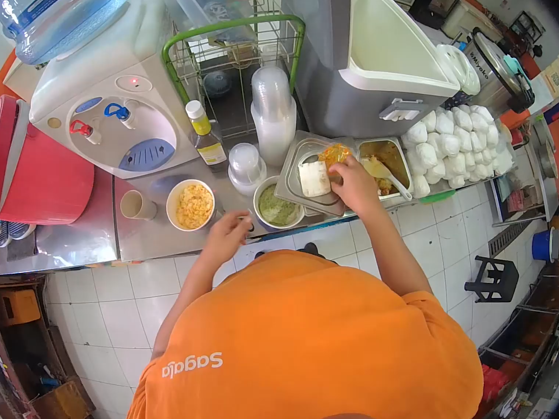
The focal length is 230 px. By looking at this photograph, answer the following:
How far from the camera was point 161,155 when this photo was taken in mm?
518

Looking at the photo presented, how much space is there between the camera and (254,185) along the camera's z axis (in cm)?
55.1

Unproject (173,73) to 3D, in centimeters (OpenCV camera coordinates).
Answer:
(-17.9, -23.7, 30.7)

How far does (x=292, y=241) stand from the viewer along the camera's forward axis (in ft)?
4.74

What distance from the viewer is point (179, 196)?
22.15 inches

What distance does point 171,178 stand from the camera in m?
0.65

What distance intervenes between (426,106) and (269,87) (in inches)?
14.04

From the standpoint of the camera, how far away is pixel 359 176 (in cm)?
41.7

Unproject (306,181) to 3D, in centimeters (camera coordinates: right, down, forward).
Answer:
(6.1, -6.4, 50.8)

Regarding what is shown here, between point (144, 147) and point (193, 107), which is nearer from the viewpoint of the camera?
point (193, 107)

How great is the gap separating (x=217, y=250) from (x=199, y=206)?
0.21m

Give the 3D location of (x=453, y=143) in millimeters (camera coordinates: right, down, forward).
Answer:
(536, -202, 518)

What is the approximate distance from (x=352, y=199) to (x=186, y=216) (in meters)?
0.41

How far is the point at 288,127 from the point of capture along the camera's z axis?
0.47 meters

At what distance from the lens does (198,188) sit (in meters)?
0.56

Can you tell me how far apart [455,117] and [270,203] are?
767 mm

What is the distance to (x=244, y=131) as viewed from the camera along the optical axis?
0.60 m

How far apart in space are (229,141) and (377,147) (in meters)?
0.44

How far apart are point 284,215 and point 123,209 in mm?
436
